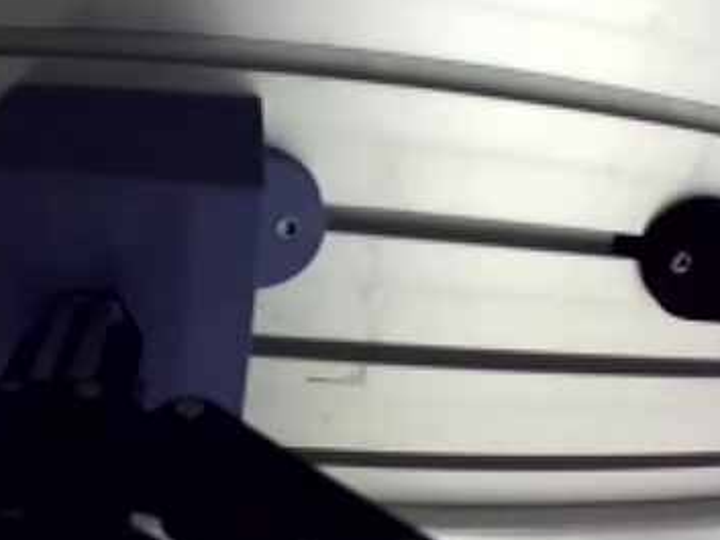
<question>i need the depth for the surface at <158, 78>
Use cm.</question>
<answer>21.7 cm</answer>
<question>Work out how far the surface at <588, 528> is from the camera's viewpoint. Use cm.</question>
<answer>32.3 cm</answer>
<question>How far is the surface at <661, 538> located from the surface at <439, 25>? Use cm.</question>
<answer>25.5 cm</answer>
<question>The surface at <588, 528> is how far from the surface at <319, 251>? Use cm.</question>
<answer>18.2 cm</answer>
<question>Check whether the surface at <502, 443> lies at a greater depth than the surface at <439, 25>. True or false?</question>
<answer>True</answer>
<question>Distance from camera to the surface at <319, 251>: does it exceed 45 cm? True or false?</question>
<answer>False</answer>
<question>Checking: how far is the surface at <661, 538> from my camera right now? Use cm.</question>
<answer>33.2 cm</answer>
